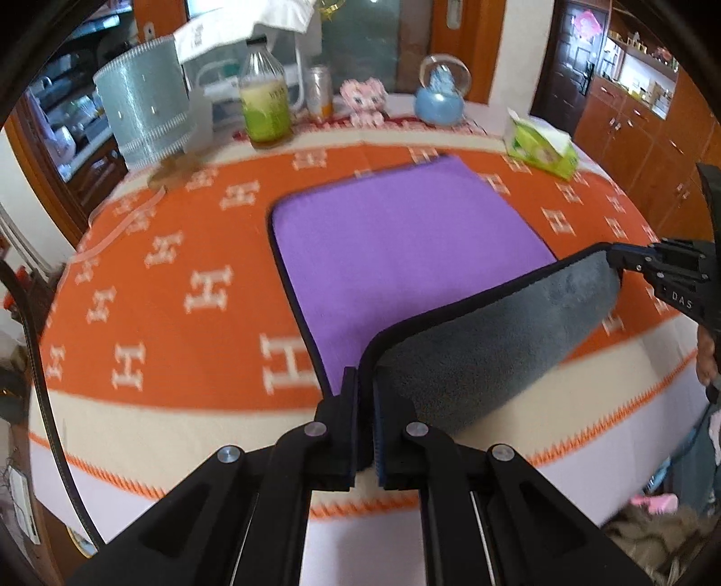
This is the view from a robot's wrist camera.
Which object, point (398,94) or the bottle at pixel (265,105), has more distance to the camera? Point (398,94)
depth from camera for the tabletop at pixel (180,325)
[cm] 22.2 centimeters
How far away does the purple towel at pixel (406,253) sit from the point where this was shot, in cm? 25.7 centimeters
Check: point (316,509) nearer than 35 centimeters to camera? Yes
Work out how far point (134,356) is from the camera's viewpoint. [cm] 20.3 centimeters
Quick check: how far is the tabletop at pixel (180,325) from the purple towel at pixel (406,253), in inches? 8.9 inches
